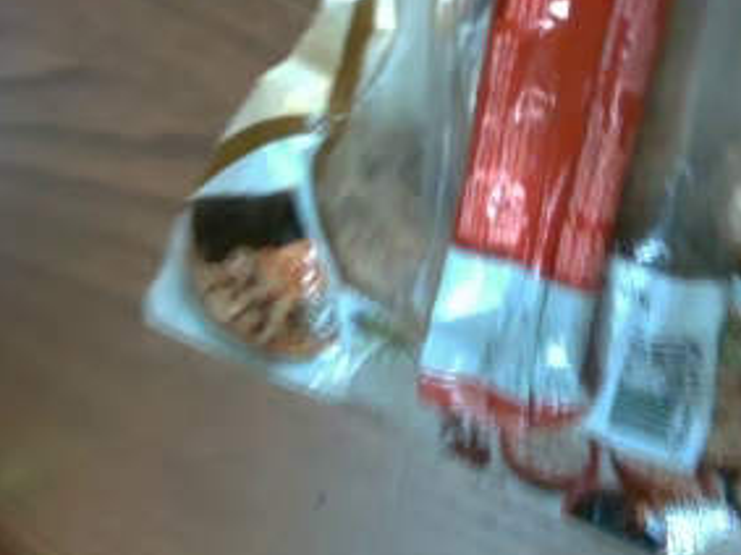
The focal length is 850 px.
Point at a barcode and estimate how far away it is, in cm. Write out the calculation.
Position in the image: (655, 399)
Opposite edges: (619, 381), (696, 396)
Size in pixels = √((696 − 619)² + (396 − 381)²) = 78 px
Actual size ≈ 1.4 cm
Distance from the camera = focal length × actual size ÷ size in pixels = 850 × 1.4 ÷ 78 = 15.3 cm
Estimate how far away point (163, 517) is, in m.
0.28
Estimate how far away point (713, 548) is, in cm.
17.3
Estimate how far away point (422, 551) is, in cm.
23.5
